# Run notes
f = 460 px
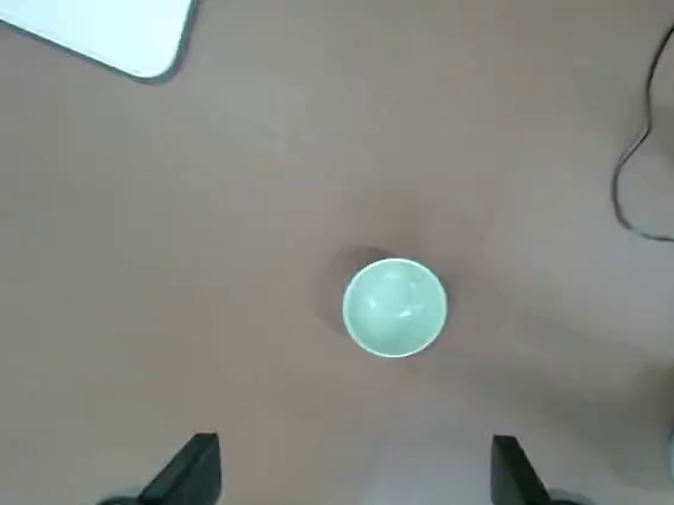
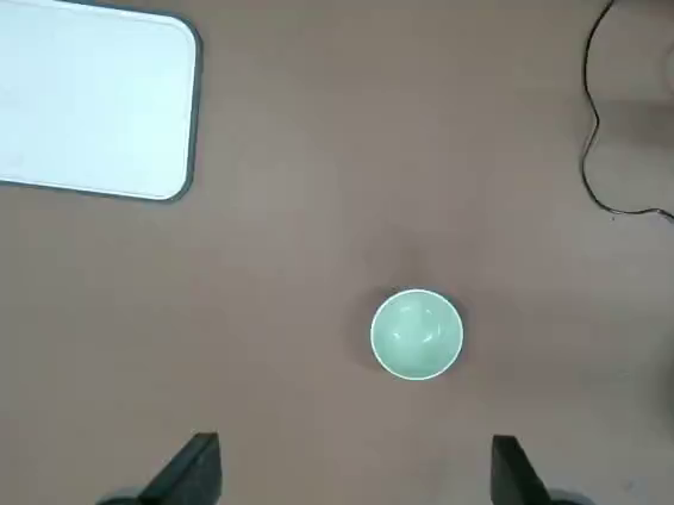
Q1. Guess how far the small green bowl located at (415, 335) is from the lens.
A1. 64.5 cm.

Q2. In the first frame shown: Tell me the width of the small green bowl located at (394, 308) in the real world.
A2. 12.7 cm.

